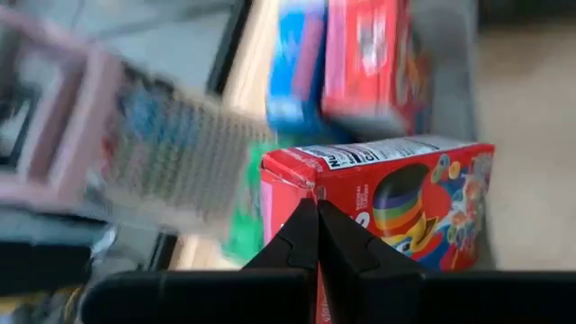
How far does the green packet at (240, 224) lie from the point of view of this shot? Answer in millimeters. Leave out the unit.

273

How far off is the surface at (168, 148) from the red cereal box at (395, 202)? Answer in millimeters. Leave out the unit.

170

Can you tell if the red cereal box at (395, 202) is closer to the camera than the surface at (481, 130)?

yes

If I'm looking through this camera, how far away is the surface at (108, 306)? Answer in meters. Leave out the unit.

0.035

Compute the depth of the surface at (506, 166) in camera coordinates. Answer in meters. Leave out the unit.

0.210

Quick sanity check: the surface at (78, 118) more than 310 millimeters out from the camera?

no

